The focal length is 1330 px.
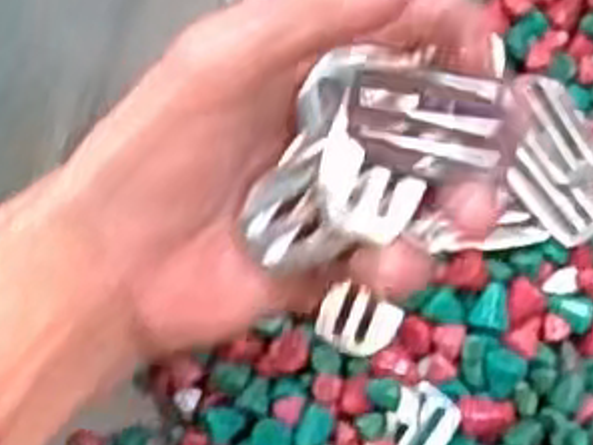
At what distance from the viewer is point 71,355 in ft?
1.094

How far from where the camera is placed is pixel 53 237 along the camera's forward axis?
0.326 metres

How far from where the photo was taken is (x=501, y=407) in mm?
454

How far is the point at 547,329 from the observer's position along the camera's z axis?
466mm

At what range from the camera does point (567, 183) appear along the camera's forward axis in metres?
0.476

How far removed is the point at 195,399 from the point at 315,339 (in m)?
0.046

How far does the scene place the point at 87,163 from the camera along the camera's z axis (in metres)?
0.327

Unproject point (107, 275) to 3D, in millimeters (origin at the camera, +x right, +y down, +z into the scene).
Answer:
(-46, 13, 331)

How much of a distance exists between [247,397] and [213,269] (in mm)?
116

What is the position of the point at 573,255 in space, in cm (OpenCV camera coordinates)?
(9.9, 1.2, 47.1)

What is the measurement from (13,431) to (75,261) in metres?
0.043

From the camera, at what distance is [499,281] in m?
0.463

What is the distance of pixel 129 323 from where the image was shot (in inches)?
13.38

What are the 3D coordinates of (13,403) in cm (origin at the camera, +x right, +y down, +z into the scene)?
(-6.7, 4.3, 32.5)

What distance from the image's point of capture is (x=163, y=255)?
1.100 feet
